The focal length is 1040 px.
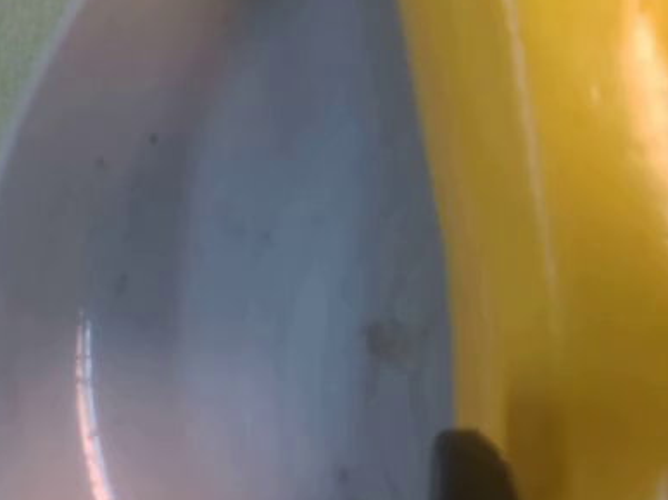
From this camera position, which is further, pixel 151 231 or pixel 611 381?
pixel 151 231

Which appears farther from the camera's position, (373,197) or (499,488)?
(373,197)

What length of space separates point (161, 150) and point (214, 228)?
1.4 centimetres

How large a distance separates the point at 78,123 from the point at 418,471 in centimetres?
7.6

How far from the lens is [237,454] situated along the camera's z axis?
165 mm

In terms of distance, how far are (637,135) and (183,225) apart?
0.068 m

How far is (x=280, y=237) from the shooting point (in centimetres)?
15.9

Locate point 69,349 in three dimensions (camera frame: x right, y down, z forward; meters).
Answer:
(-0.041, 0.015, 0.159)

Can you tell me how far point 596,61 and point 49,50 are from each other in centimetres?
8.1

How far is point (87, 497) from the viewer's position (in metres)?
0.162

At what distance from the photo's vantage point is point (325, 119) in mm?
156

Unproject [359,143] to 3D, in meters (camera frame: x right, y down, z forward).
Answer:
(0.004, -0.016, 0.156)

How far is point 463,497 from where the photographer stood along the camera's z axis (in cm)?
9.7

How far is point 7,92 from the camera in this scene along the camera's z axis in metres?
0.157

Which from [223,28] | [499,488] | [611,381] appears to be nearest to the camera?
[499,488]

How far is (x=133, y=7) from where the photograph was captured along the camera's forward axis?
0.514ft

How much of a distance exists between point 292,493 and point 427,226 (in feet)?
0.161

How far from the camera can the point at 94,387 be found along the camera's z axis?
0.538 ft

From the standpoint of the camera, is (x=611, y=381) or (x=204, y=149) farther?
(x=204, y=149)

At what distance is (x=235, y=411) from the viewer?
0.537 feet

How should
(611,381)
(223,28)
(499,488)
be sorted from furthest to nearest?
(223,28), (611,381), (499,488)

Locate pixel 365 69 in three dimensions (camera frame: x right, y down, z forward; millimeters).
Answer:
(4, -26, 154)

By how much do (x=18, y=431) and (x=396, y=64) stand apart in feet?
0.254
